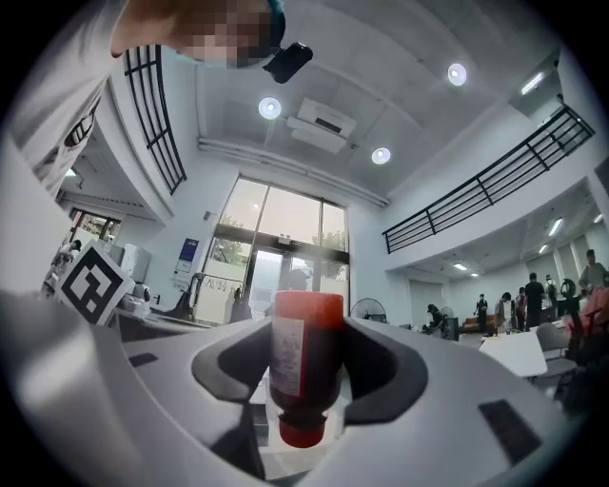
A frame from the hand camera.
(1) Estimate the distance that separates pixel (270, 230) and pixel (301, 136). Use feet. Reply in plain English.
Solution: Somewhere around 8.6 ft.
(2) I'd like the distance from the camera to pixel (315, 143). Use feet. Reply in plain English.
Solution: Its depth is about 11.0 ft.
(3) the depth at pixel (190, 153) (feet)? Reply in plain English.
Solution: It's 8.6 ft away.
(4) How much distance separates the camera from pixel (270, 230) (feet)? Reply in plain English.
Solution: Its depth is about 11.4 ft.
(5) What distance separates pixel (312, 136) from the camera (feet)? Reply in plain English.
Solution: About 10.4 ft.
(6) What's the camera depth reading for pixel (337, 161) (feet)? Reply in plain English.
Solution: Roughly 14.2 ft from the viewpoint.
